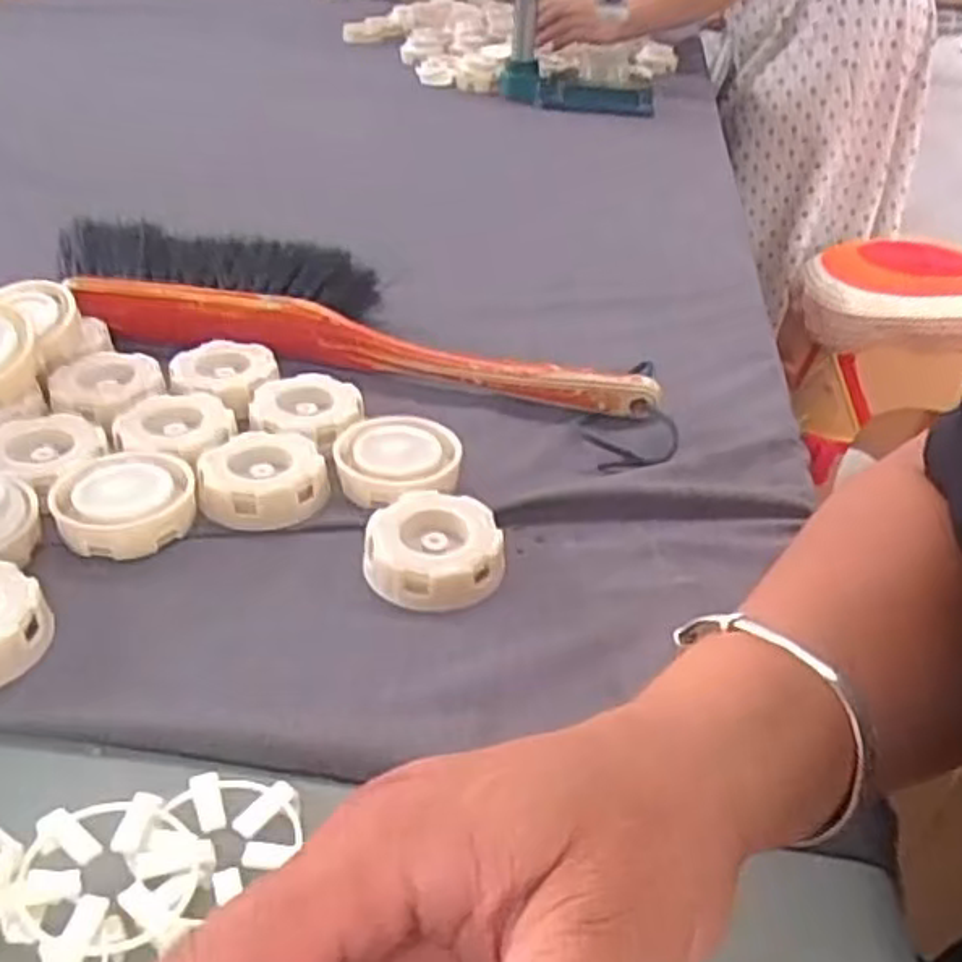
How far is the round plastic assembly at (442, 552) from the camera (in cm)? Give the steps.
Edges: (362, 551), (505, 551)
Actual span across the view ~ 6.6 cm
Span in pixels = 505 - 362 = 143 px
Focal length ~ 950 px
Distance = focal length * actual span / span in pixels = 950 * 6.6 / 143 = 43.8 cm
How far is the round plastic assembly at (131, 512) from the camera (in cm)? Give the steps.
Edges: (47, 506), (197, 506)
Actual span across the view ~ 7.1 cm
Span in pixels = 197 - 47 = 150 px
Distance = focal length * actual span / span in pixels = 950 * 7.1 / 150 = 45.0 cm
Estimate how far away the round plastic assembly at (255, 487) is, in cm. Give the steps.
Edges: (197, 480), (330, 480)
Actual span across the view ~ 6.6 cm
Span in pixels = 330 - 197 = 133 px
Distance = focal length * actual span / span in pixels = 950 * 6.6 / 133 = 47.1 cm
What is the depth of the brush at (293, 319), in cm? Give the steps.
Edges: (63, 277), (640, 372)
Actual span across the view ~ 36.8 cm
Span in pixels = sqrt((640 - 63)**2 + (372 - 277)**2) = 585 px
Distance = focal length * actual span / span in pixels = 950 * 36.8 / 585 = 59.8 cm
